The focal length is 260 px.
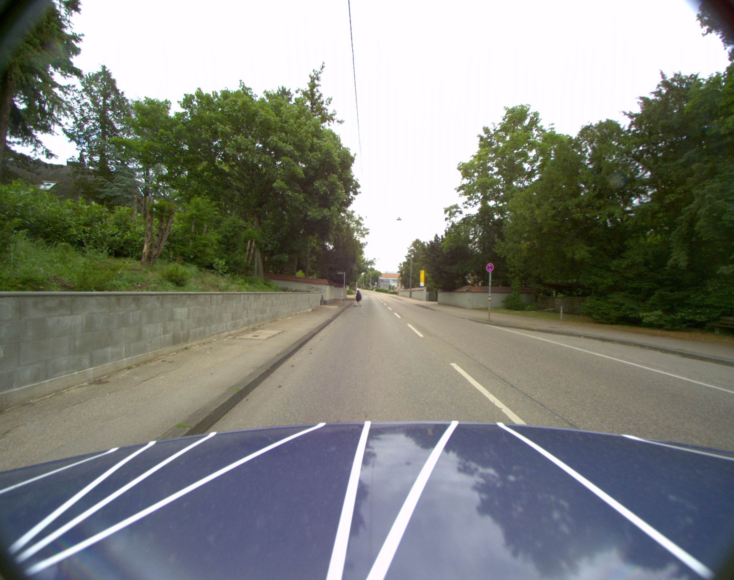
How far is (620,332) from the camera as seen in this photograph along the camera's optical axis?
35.0 feet

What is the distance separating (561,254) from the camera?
13.9m

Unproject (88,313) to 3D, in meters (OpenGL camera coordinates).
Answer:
(-3.89, -0.28, -3.58)

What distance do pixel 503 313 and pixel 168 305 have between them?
64.0 ft

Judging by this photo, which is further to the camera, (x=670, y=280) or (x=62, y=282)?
(x=670, y=280)

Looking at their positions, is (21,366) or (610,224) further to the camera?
(610,224)

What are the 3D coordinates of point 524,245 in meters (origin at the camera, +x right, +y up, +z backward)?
(7.66, 2.32, -12.70)

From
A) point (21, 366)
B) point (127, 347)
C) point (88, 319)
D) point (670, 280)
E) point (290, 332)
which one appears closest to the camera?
point (21, 366)

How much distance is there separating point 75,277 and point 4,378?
122 inches

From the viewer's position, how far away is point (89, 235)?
23.2ft

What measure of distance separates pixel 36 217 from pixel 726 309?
20.9 meters

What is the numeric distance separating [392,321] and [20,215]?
12.0 metres

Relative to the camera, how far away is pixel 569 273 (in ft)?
47.6

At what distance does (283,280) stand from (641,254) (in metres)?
22.2

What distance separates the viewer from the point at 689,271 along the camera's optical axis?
10318mm

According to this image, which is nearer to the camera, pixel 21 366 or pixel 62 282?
pixel 21 366

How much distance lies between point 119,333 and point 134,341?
30 centimetres

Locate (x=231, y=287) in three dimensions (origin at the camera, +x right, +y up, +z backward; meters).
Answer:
(-5.79, 0.25, -10.89)

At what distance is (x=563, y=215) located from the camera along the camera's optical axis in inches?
502

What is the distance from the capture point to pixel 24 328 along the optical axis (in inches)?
115

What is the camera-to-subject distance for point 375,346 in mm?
7545

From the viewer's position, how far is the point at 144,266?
7.69 metres

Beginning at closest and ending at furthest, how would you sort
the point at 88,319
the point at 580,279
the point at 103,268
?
1. the point at 88,319
2. the point at 103,268
3. the point at 580,279
